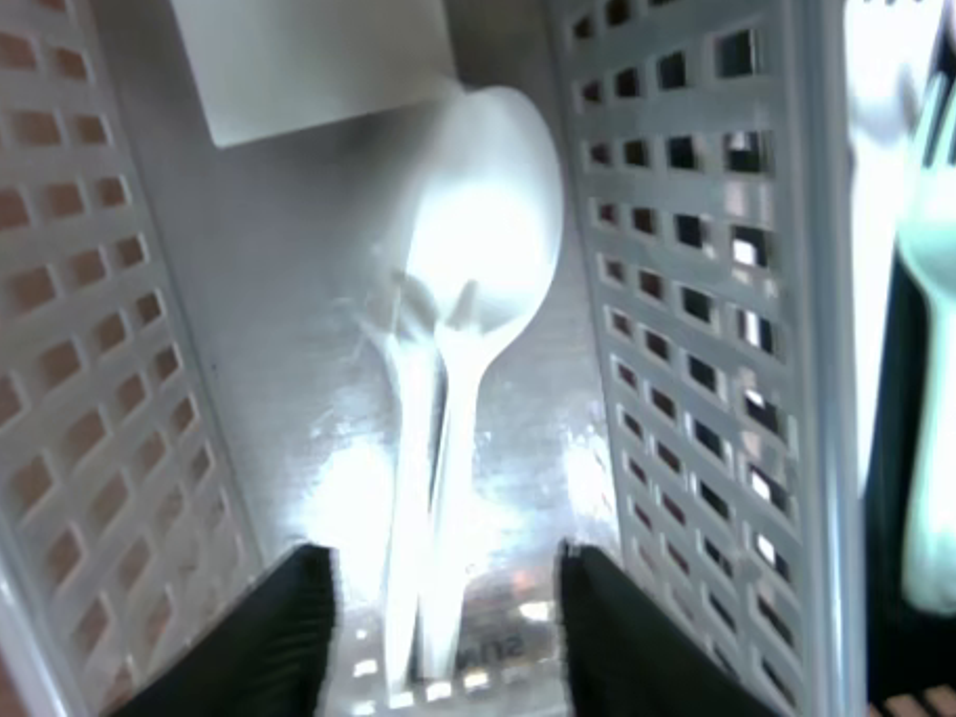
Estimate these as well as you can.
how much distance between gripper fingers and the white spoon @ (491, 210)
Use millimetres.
around 97 millimetres
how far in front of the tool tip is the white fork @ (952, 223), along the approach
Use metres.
around 0.097 metres
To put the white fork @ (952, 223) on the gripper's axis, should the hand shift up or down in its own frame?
up
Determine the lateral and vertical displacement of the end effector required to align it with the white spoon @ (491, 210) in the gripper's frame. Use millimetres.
13 millimetres to the right, 27 millimetres up
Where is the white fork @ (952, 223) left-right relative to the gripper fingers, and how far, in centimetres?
13.1 centimetres to the right
